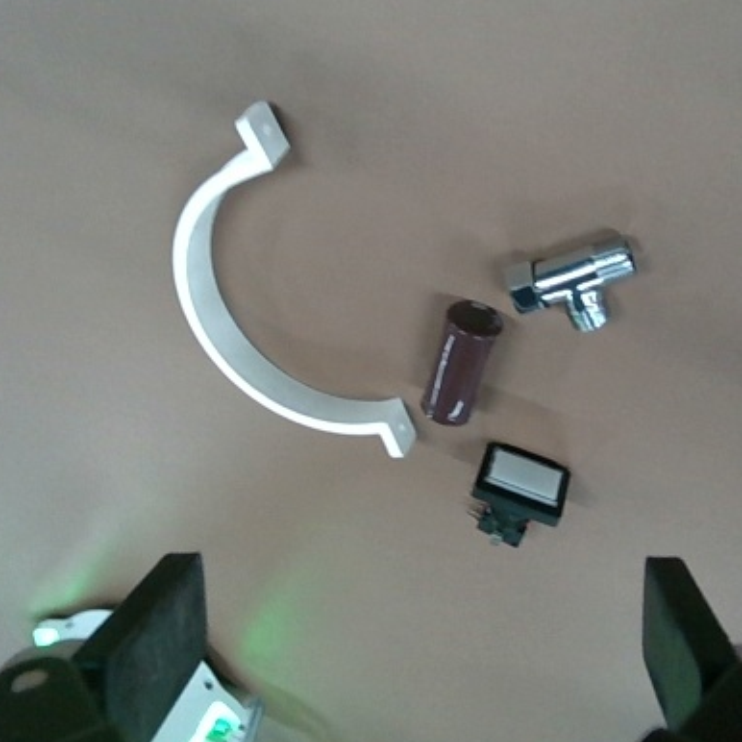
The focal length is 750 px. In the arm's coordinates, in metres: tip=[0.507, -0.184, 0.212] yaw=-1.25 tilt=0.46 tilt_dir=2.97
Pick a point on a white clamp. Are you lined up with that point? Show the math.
White clamp: pixel (220, 314)
Spot straight below the gripper: (551, 233)
Gap right in the image ≈ -0.183 m
Gap up in the image ≈ -0.059 m
Image right, in the arm's axes = (cos(yaw), sin(yaw)) = (cos(-1.25), sin(-1.25)) = (0.315, -0.949)
Image up, in the arm's axes = (-sin(yaw), cos(yaw)) = (0.949, 0.315)
Move = gap right · image right + gap up · image up = -0.183 · (0.315, -0.949) + (-0.059) · (0.949, 0.315) = (-0.114, 0.155) m
Target = tip + move = (0.507, -0.184) + (-0.114, 0.155) = (0.393, -0.029) m
Length of the move = √((-0.114)² + 0.155²) = 0.192 m
Lined up (within 0.02 m)? 0.192 ≥ 0.02, so no
